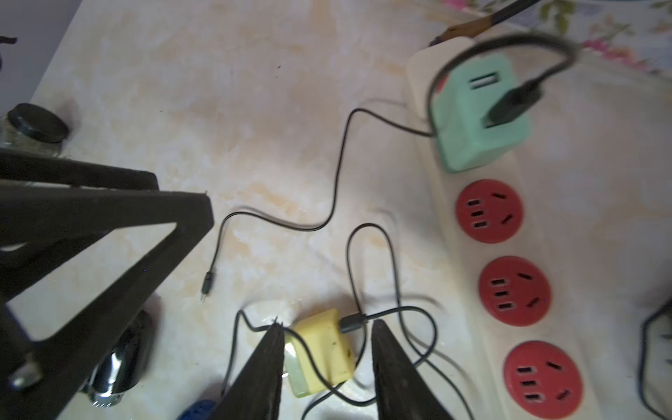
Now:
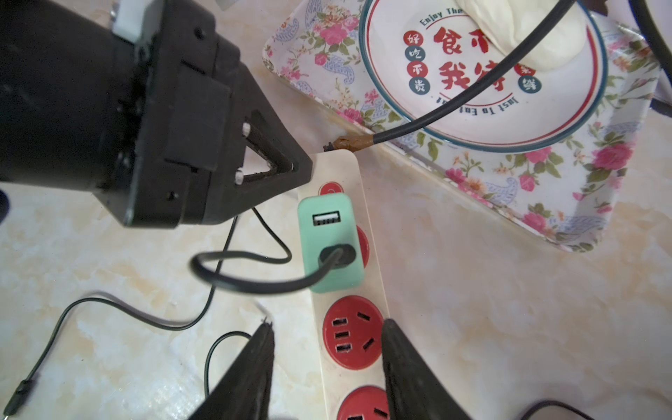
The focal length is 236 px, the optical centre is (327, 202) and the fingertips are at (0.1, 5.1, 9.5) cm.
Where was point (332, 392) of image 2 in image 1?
[469, 263]
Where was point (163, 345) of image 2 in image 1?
[302, 244]
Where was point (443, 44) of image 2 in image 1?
out of view
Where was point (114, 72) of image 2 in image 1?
out of view
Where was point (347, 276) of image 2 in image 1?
[509, 135]
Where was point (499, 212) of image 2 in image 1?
[660, 77]
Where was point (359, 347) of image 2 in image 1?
[496, 223]
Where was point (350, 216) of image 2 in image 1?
[509, 75]
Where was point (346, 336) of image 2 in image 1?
[481, 214]
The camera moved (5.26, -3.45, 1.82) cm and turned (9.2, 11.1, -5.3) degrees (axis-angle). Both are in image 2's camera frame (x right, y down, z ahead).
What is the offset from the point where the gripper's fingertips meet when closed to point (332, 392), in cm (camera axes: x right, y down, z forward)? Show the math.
In image 1: (469, 263)
Lens distortion: small, but non-square pixels can throw off triangulation
Estimated depth ≈ 13.4 cm
Right of the camera ≈ 0.3 cm
Down from the camera ≈ 10.1 cm
Offset = (right, down, depth) - fingertips = (0.3, 10.1, 13.4) - (0.1, 5.1, 9.5) = (0.2, 5.0, 3.9) cm
Is that point where the fingertips would close? no
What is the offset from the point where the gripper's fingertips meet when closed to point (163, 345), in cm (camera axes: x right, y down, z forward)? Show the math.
In image 1: (302, 244)
Lens distortion: small
Without the rotation = (302, 244) rotated by (-9.2, -11.1, 5.3) degrees = (246, 282)
Parallax in x = 246 - 163 = 83 px
Pixels from centre = 246 - 327 = -81 px
Depth = (focal length · move right - pixels from centre · move ahead) / parallax = (236 · 5.26 - (-81) · 1.82) / 83 = (1241.36 - (-147.42)) / 83 = 1388.78 / 83 = 16.7 cm
Right of the camera ≈ -11.6 cm
Down from the camera ≈ 9.5 cm
Offset = (right, down, depth) - fingertips = (-11.6, 9.5, 16.7) - (0.1, 5.1, 9.5) = (-11.7, 4.4, 7.2) cm
Is that point where the fingertips would close? no
